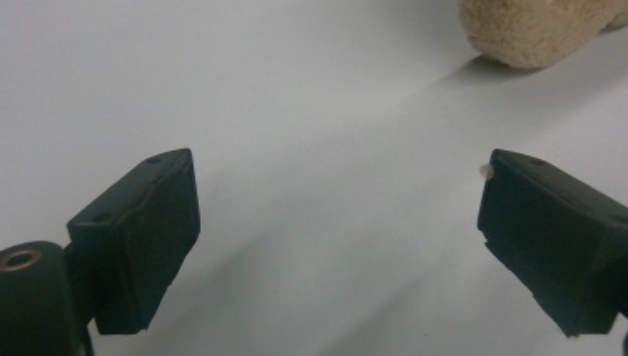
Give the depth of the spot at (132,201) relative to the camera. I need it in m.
0.07

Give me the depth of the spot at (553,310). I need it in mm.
76

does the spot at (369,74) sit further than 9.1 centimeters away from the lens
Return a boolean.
True

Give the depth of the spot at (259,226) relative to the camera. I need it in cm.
12

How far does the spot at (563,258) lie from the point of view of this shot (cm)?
7

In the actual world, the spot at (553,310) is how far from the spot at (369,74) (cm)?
12

